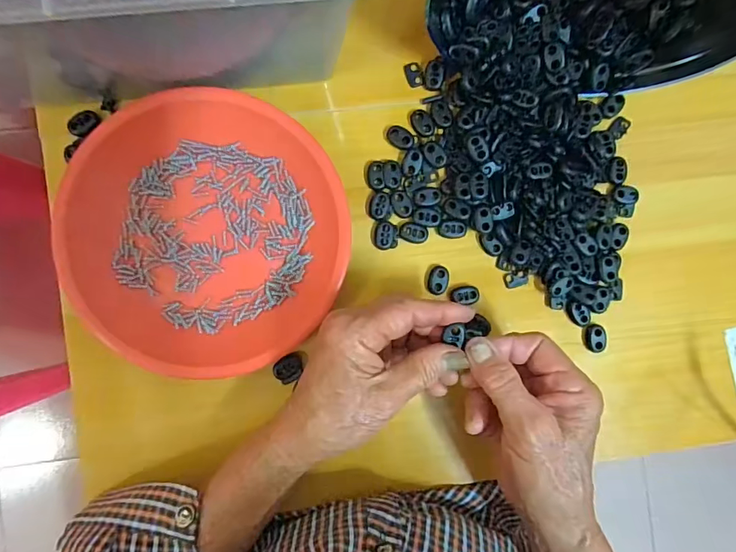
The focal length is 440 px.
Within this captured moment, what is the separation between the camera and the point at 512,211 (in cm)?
33.6

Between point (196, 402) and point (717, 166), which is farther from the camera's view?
point (717, 166)

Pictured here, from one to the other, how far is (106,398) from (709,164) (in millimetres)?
528

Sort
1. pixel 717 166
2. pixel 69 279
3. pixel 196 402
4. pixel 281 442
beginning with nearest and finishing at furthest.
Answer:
1. pixel 281 442
2. pixel 69 279
3. pixel 196 402
4. pixel 717 166

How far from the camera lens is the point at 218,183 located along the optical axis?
0.327m

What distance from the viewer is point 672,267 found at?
1.381 feet

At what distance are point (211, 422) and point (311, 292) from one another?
0.133 meters

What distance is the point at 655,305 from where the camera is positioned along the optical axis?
434 mm

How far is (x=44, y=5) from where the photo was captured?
0.186m

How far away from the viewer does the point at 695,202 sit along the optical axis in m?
0.398

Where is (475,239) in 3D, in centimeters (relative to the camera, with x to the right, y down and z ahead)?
(8.3, -2.8, 34.3)

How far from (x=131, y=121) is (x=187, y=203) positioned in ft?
0.216

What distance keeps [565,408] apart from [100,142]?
1.140ft

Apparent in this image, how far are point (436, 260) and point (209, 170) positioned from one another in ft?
0.599

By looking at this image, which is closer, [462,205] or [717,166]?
[462,205]

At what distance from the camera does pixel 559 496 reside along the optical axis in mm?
255

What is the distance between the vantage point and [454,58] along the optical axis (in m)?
0.313

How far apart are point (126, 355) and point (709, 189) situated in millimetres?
492

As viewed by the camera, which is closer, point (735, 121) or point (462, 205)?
point (462, 205)

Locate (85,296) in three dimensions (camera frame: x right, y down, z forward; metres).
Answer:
(-0.193, 0.014, 0.302)

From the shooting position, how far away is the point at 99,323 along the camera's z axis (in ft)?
1.002

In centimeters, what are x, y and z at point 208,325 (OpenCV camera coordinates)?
(-11.6, 3.6, 32.4)

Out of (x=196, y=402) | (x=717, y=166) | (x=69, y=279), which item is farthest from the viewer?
(x=717, y=166)
